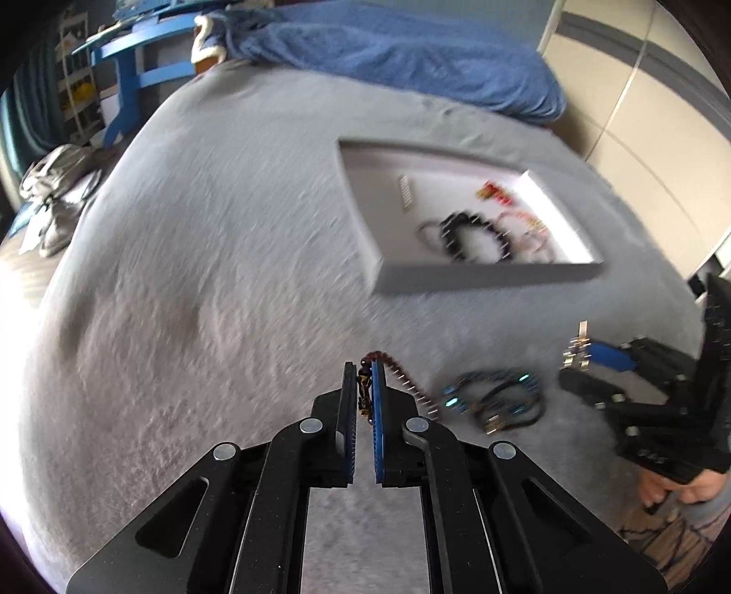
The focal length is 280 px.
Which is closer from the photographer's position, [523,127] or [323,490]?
[323,490]

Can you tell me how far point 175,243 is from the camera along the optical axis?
0.19 metres

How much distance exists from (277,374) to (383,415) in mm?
90

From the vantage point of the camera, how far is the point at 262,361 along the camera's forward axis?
0.16 m

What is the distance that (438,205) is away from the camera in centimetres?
28.2

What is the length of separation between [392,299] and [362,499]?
13.3 centimetres

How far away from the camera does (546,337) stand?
8.18 inches

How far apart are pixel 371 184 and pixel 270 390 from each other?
22.7 centimetres

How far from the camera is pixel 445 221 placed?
251 mm

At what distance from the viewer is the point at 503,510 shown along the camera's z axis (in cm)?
4.7

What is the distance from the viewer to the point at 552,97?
0.68 meters

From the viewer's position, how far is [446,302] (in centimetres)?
20.9

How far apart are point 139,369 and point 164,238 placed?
0.11 metres

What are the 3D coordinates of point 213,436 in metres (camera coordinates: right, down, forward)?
(-0.083, 0.072, 0.124)

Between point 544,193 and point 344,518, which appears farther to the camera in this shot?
point 544,193

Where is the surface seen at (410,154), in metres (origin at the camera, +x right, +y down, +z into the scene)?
(0.052, -0.175, 0.299)

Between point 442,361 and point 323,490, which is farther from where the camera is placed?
point 442,361

